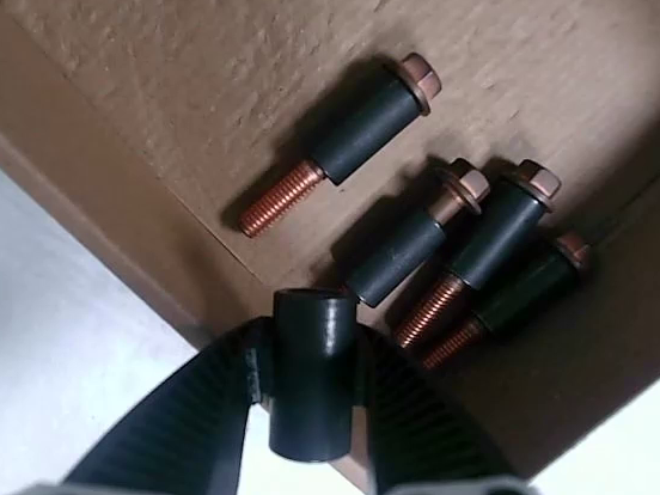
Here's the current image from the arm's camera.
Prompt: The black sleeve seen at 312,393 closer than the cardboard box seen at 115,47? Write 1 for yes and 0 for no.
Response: 1

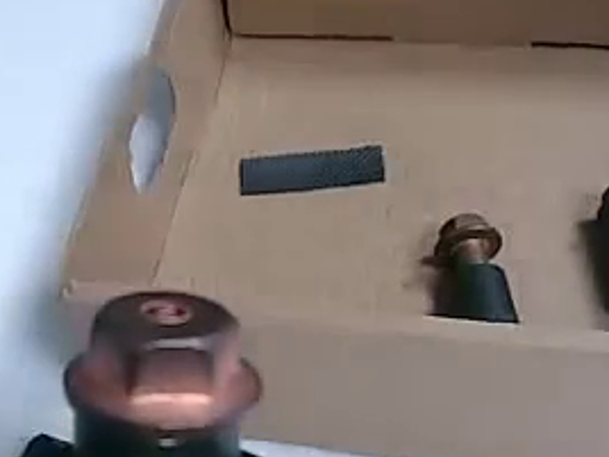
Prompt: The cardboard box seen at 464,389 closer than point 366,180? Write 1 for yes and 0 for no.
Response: 1

